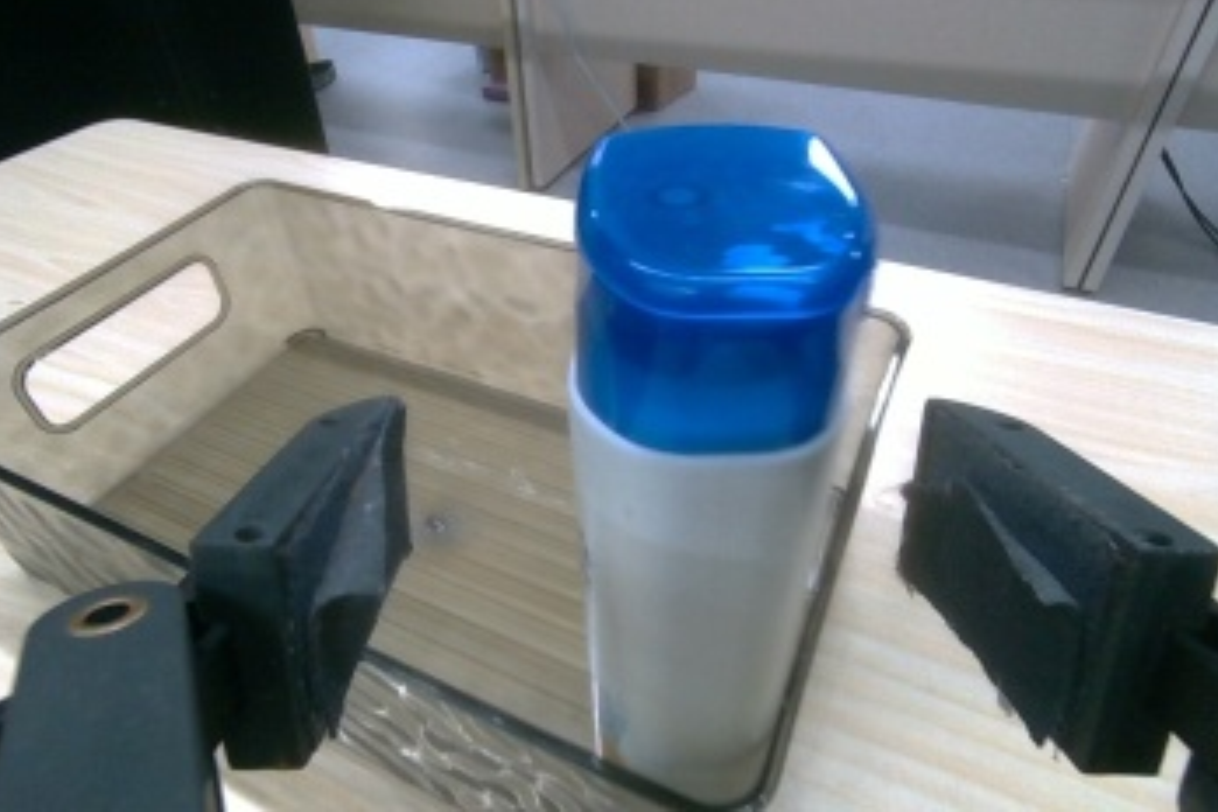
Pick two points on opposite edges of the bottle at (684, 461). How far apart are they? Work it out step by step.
Actual size ≈ 2.9 cm
Endpoints: (574, 455), (826, 470)
Size in pixels = √((826 − 574)² + (470 − 455)²) = 252 px
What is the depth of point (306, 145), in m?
1.428
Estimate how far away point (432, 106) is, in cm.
213.0
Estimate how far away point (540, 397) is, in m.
0.315
